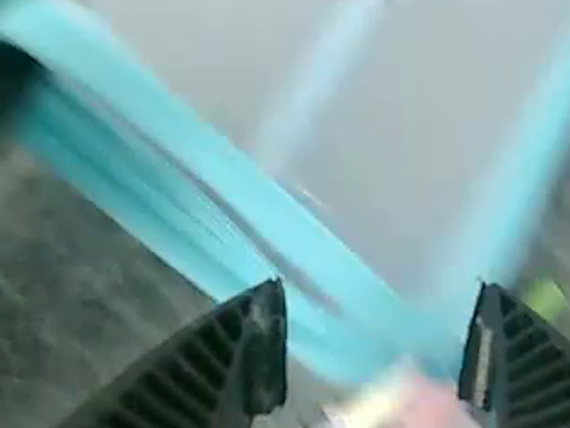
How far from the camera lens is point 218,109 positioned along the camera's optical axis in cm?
27.4

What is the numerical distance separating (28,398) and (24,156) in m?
0.074

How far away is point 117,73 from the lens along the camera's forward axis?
180 millimetres

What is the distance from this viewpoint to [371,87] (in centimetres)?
27.9

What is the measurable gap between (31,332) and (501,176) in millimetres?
158

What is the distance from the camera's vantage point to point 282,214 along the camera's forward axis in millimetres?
186

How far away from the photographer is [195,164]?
18.3 centimetres

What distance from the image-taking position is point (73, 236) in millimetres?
262

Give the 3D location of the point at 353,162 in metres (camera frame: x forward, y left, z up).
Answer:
(0.273, -0.023, 0.017)

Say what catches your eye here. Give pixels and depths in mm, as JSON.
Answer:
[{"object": "pouch", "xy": [343, 53], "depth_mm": 280}]

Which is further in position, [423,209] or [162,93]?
[423,209]

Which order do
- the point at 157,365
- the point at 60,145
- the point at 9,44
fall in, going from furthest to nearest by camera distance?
the point at 60,145 → the point at 9,44 → the point at 157,365

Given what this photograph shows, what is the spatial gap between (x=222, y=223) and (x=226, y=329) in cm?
8.2

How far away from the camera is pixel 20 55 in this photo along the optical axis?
182 mm

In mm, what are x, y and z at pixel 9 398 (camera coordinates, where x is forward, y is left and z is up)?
(252, 80, -54)

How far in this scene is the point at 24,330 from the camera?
0.256 metres

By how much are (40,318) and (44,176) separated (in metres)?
0.044

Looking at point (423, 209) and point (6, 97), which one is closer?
point (6, 97)
